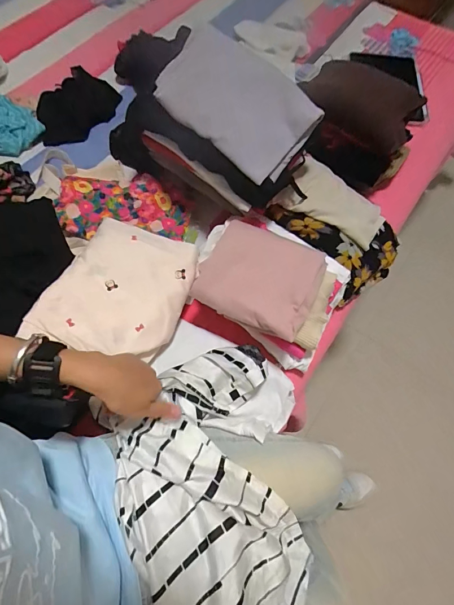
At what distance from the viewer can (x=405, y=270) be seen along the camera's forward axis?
131.8cm

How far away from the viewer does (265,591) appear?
0.426m

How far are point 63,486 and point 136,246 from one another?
0.355 meters

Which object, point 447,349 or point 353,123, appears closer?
point 353,123

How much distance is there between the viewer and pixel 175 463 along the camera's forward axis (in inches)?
16.82

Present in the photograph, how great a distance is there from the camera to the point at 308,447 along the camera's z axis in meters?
0.524

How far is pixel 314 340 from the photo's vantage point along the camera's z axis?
1.829 ft

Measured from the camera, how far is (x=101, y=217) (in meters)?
0.626

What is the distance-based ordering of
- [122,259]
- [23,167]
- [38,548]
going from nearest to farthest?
[38,548], [122,259], [23,167]

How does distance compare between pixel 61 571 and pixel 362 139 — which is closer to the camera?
pixel 61 571

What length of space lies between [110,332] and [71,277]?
0.106 metres

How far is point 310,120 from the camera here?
52.5 cm

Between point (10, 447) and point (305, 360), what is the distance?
16.94 inches

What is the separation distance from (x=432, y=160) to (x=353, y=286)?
1.578ft

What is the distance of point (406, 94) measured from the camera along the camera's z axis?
2.024 feet

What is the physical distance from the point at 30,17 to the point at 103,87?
21.1 centimetres

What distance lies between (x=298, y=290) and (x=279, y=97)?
28.5 cm

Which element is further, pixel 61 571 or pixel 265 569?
pixel 265 569

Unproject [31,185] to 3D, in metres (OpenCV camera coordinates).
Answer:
(-0.373, -0.224, 0.652)

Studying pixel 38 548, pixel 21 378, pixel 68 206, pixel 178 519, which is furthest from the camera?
pixel 68 206

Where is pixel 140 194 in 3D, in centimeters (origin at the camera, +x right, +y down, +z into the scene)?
(-16.6, -20.9, 65.9)

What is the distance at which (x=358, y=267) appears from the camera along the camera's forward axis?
0.626 metres

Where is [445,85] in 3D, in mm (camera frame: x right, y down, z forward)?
(587, -583, 915)
